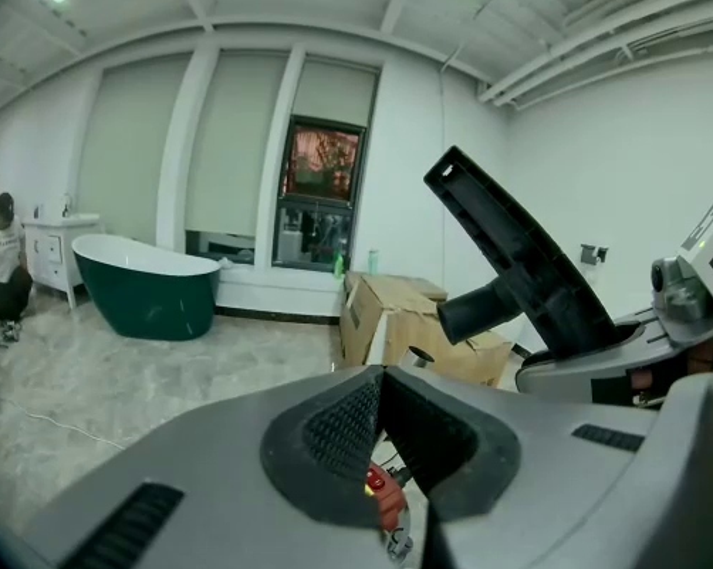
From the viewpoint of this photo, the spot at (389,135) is 1621 millimeters away.
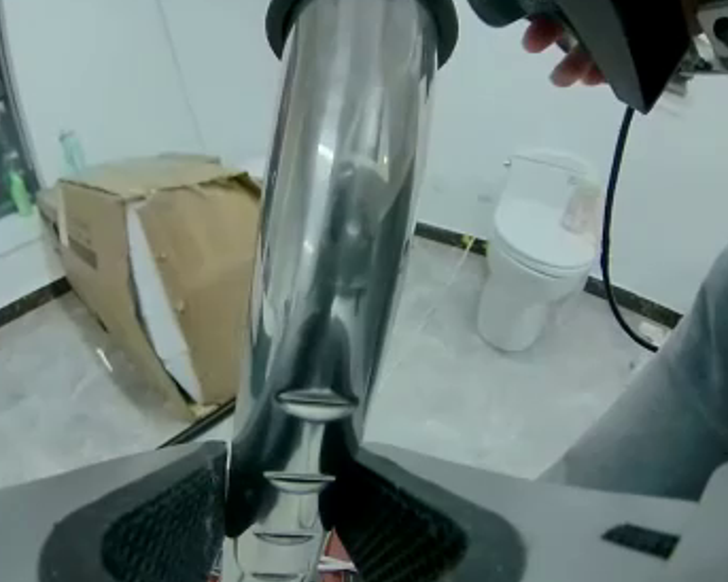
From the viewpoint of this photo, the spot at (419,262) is 1727 millimeters away.
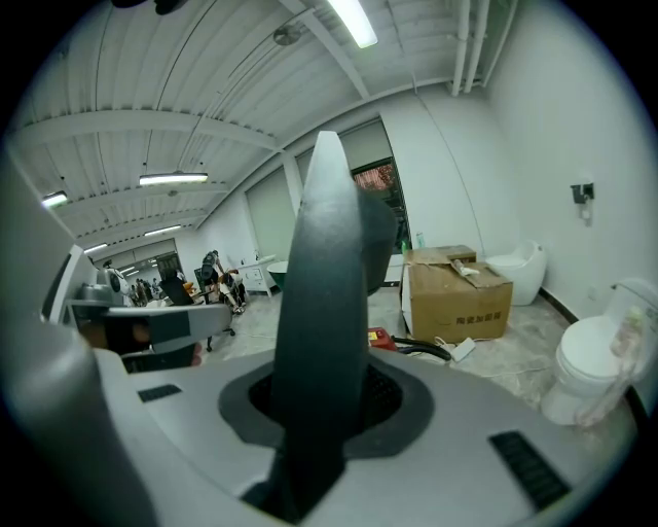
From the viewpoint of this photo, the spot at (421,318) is 1021 millimeters away.
